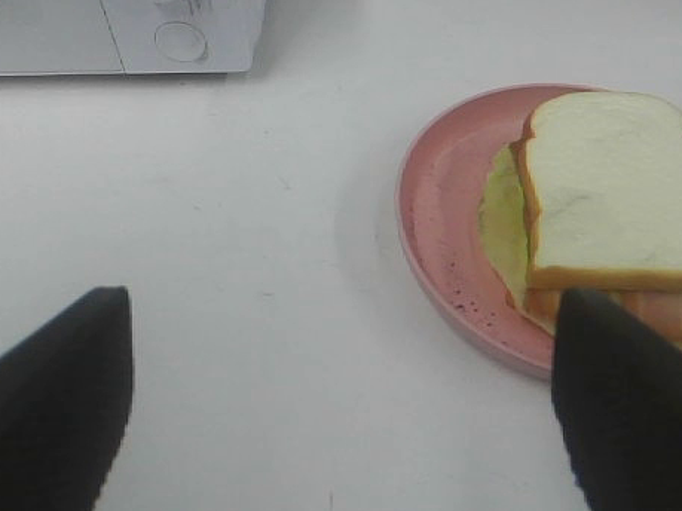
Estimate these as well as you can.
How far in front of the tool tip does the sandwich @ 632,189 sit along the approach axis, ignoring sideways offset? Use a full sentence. The approach-axis offset between the TCP and the sandwich @ 632,189 is 26.6 centimetres.
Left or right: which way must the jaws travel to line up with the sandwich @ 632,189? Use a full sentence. With the gripper as reference, the sandwich @ 632,189 sits to the right.
